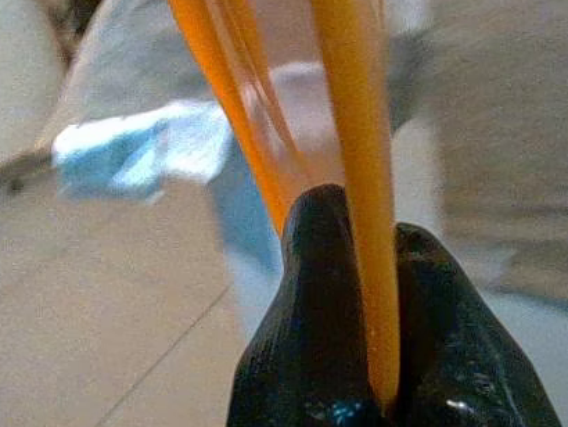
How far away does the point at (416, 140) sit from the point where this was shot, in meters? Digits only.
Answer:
0.337
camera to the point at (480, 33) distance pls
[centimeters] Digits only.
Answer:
28.0
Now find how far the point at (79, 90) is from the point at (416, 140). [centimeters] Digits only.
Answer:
23.8
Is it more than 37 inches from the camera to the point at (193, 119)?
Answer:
Nope
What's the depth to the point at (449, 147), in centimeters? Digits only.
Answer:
32.2
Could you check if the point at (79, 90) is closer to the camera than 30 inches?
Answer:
Yep
